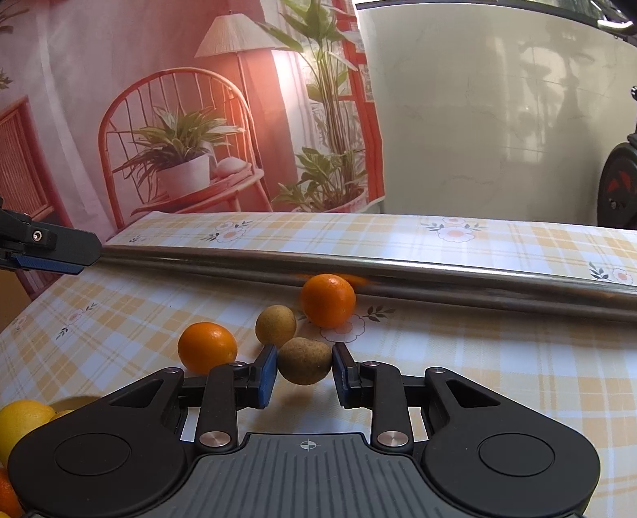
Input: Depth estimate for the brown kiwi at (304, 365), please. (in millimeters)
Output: 128 millimeters
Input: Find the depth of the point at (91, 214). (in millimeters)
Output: 564 millimeters
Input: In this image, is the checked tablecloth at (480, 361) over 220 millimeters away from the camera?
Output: no
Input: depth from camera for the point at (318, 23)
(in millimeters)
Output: 746 millimeters
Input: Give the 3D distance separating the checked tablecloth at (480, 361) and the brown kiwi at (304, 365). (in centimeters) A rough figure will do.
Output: 11 centimeters
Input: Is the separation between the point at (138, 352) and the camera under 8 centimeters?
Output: no
